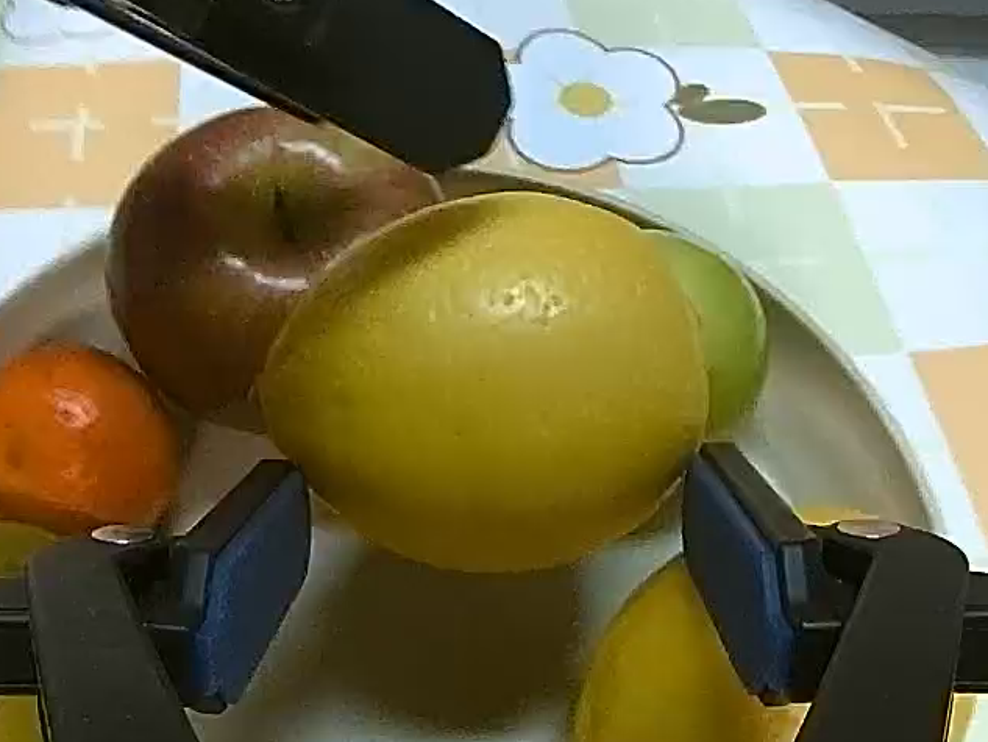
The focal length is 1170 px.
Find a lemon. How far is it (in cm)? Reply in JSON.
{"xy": [489, 380], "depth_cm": 12.8}
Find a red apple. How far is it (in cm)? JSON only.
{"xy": [228, 224], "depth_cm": 19.5}
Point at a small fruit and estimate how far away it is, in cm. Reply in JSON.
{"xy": [72, 442], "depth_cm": 18.7}
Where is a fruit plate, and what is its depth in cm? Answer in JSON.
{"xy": [401, 683], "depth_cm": 19.5}
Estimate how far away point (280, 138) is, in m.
0.20
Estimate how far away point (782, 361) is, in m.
0.22
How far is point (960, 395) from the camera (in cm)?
24.9
